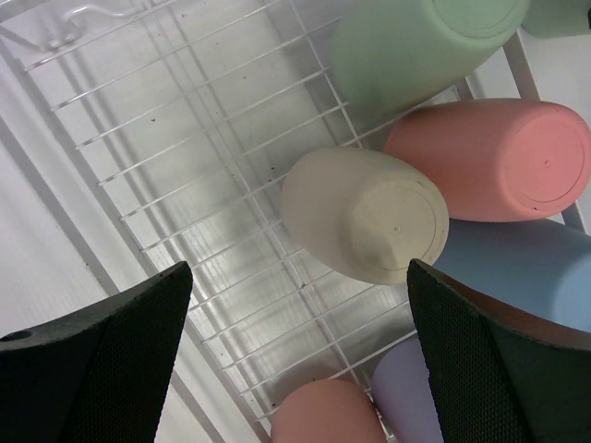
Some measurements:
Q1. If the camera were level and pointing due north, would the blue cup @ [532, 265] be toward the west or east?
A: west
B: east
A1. B

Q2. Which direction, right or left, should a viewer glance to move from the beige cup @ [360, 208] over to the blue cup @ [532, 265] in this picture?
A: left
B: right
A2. B

